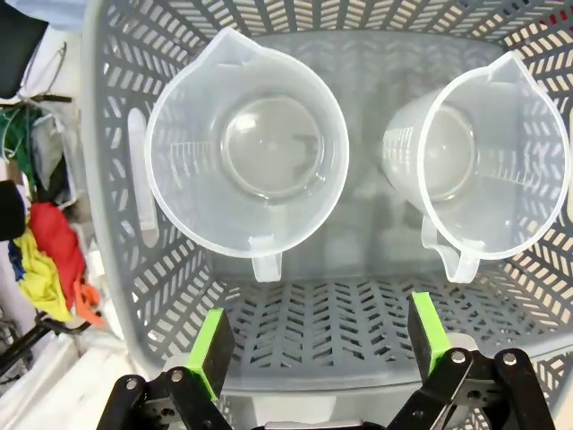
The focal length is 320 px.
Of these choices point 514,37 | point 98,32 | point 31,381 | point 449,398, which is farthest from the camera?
point 31,381

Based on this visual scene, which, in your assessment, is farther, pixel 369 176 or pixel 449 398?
pixel 369 176

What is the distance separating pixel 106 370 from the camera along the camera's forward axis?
49.83 inches

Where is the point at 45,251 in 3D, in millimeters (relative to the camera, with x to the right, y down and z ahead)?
(-988, 125, 1054)

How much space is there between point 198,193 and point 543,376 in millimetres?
298

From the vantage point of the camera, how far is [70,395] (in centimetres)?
105.0

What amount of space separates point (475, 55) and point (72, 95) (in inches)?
60.38

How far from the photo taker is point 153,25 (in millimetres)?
165

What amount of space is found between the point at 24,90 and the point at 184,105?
1.731m

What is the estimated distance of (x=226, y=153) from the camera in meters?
0.248

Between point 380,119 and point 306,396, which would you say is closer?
point 306,396

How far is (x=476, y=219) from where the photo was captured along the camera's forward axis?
0.196m

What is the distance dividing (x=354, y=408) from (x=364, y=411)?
0.014m

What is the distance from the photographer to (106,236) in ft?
0.482

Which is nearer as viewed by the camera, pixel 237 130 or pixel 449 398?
pixel 449 398

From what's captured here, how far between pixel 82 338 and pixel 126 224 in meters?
1.721

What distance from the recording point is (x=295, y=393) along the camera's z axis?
0.157 metres

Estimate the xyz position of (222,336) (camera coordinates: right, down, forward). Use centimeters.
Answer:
(-2.7, 4.8, 12.7)

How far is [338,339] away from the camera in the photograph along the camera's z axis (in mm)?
189

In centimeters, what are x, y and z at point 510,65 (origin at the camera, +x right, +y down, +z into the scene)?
(10.7, -7.5, 11.8)

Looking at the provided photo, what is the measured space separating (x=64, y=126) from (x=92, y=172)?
1300 mm

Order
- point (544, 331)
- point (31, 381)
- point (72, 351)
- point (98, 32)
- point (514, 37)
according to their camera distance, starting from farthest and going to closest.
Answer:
point (72, 351)
point (31, 381)
point (514, 37)
point (544, 331)
point (98, 32)

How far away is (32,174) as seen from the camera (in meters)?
1.058
